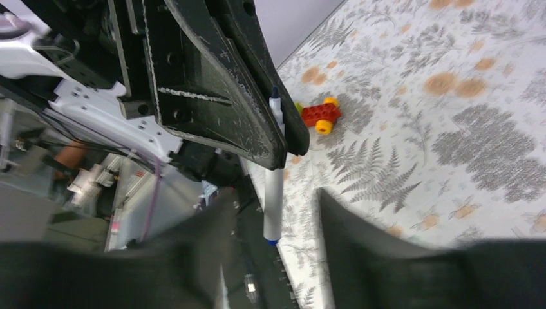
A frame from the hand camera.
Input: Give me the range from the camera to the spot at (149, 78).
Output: About 154 mm from the camera.
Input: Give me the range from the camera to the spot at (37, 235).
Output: About 1935 mm from the camera.
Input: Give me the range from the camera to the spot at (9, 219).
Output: About 1841 mm from the camera.
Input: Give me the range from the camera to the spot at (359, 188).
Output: About 392 mm from the camera.
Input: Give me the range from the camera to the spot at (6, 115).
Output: About 605 mm from the camera.
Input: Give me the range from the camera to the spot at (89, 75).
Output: About 242 mm from the camera.
